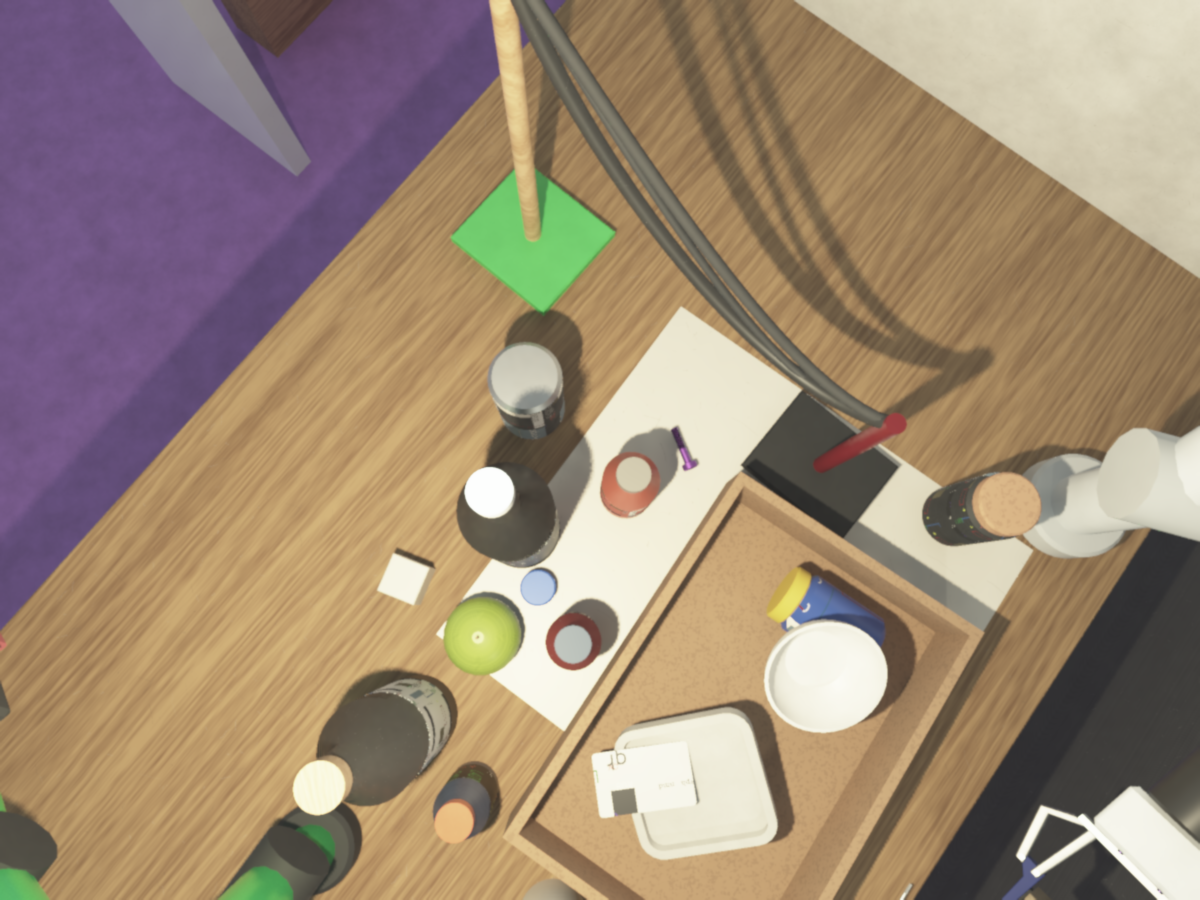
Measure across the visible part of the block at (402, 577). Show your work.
True size ≈ 4.2 cm
Opposite edges: (386, 571), (427, 588)
Size in the image = √((427 − 386)² + (588 − 571)²) = 44 px
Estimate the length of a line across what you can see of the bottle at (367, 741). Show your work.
True size ≈ 7.3 cm
Opposite edges: (336, 712), (411, 781)
Size in the image = √((411 − 336)² + (781 − 712)²) = 102 px
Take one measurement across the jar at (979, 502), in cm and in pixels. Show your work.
True size ≈ 5.7 cm
Opposite edges: (976, 477), (986, 541)
Size in the image = √((986 − 976)² + (541 − 477)²) = 65 px
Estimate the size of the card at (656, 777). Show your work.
True size ≈ 8.5 cm
Opposite edges: (596, 786), (691, 772)
Size in the image = √((691 − 596)² + (786 − 772)²) = 96 px
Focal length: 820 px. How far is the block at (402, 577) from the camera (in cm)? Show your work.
Distance from the camera = focal length × true size ÷ size in the image = 820 × 4.2 ÷ 44 = 78.3 cm
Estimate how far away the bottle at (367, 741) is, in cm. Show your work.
Distance from the camera = focal length × true size ÷ size in the image = 820 × 7.3 ÷ 102 = 58.7 cm
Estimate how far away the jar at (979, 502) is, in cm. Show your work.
Distance from the camera = focal length × true size ÷ size in the image = 820 × 5.7 ÷ 65 = 71.9 cm
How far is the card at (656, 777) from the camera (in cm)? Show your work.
Distance from the camera = focal length × true size ÷ size in the image = 820 × 8.5 ÷ 96 = 72.6 cm
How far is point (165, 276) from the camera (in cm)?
182.7
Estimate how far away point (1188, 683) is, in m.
0.959
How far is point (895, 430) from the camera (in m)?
0.622
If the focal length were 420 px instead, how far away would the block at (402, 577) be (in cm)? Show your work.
Distance from the camera = focal length × true size ÷ size in the image = 420 × 4.2 ÷ 44 = 40.1 cm
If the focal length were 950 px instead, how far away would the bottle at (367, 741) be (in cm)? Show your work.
Distance from the camera = focal length × true size ÷ size in the image = 950 × 7.3 ÷ 102 = 68.0 cm
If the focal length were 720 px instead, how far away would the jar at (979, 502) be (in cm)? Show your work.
Distance from the camera = focal length × true size ÷ size in the image = 720 × 5.7 ÷ 65 = 63.1 cm
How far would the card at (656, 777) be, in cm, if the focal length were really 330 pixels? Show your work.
Distance from the camera = focal length × true size ÷ size in the image = 330 × 8.5 ÷ 96 = 29.2 cm
